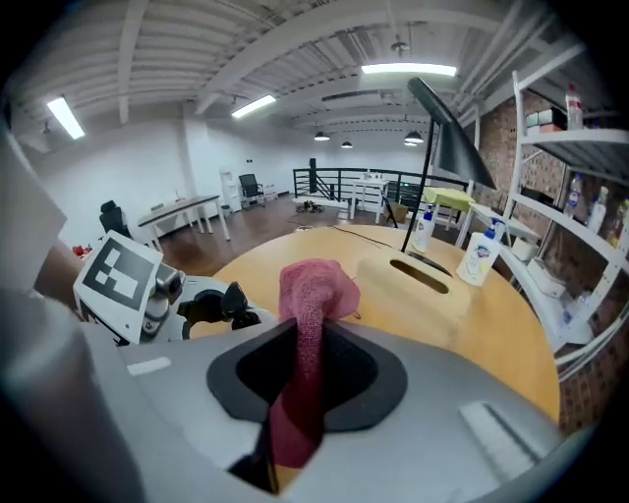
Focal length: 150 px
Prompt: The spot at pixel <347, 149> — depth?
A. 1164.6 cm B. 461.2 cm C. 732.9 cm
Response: B

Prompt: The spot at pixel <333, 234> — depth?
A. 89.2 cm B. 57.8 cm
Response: B

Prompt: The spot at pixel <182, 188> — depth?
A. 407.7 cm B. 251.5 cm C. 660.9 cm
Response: B

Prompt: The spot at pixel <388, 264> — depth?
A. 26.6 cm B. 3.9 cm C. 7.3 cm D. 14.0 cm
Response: A

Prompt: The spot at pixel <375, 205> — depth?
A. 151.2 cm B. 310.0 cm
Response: B

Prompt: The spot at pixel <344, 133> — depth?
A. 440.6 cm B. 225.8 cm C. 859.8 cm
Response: A

